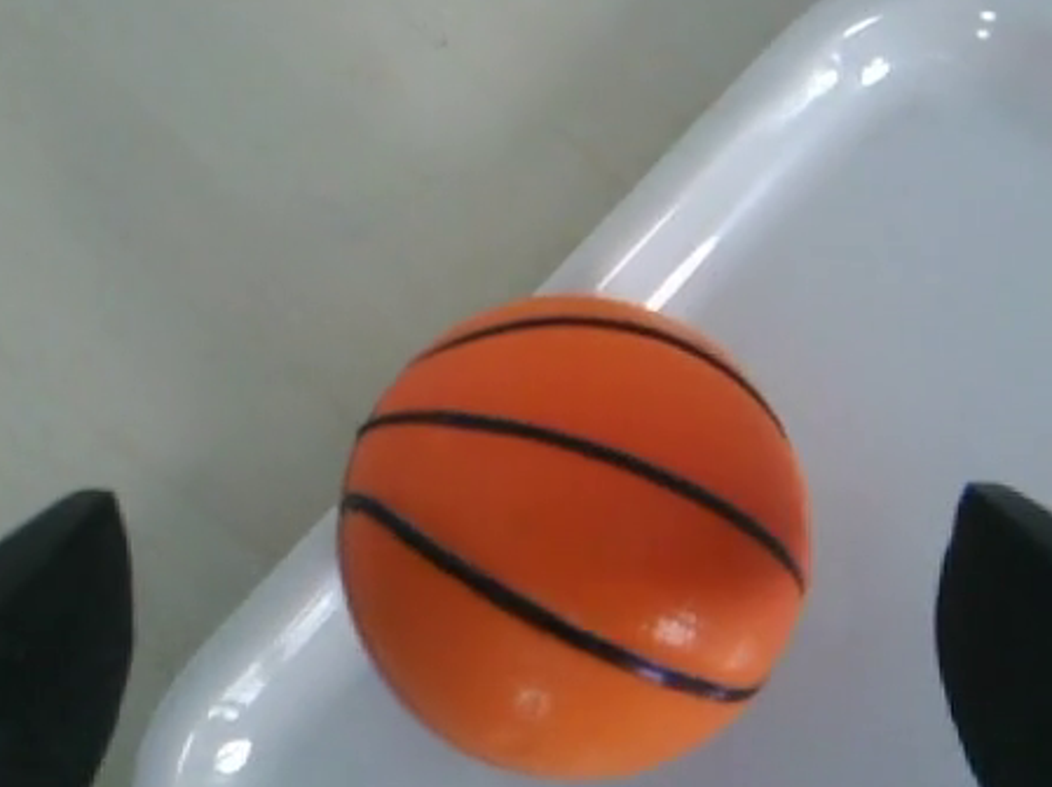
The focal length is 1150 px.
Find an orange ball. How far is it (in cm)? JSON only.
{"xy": [575, 535], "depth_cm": 12.2}
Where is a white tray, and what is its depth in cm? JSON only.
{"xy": [1015, 268], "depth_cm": 18.9}
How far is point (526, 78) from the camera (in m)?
0.206
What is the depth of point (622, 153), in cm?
20.1
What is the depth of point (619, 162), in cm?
20.1
